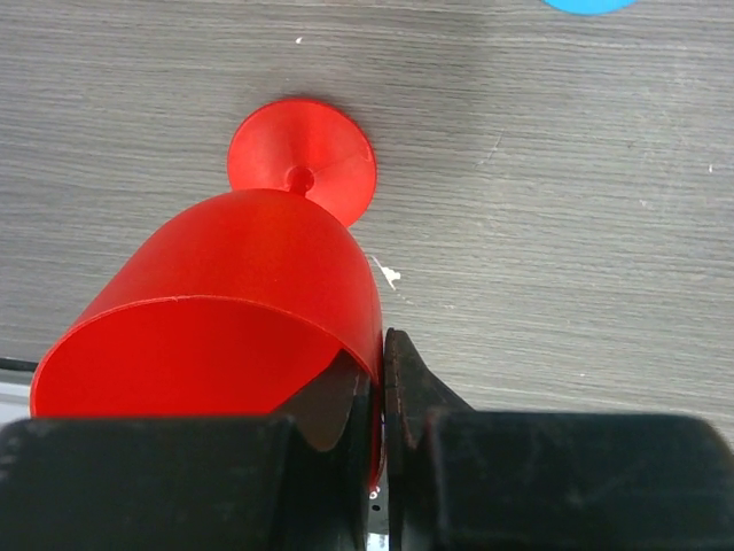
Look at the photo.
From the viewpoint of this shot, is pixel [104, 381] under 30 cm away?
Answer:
Yep
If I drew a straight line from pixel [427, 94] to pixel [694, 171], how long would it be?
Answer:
13.3 cm
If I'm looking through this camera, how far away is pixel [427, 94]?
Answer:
23.4 cm
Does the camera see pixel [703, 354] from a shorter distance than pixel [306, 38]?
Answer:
Nope
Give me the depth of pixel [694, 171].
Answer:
22.9 cm
